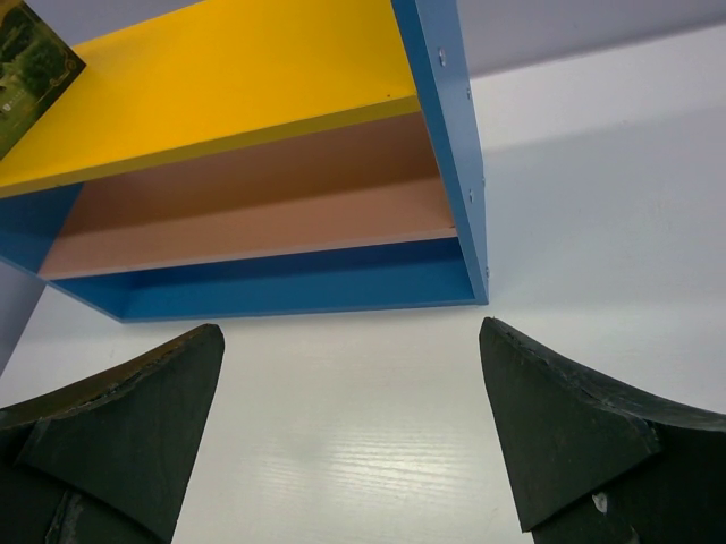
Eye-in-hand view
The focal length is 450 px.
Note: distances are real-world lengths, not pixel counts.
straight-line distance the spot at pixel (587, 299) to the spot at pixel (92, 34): 74cm
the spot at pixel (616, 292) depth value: 43cm
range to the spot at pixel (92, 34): 64cm
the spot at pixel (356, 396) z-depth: 46cm
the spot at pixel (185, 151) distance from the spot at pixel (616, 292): 40cm
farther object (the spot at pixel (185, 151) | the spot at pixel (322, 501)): the spot at pixel (322, 501)
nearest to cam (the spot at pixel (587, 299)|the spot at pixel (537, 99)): the spot at pixel (587, 299)
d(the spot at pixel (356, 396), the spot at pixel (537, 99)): 45cm
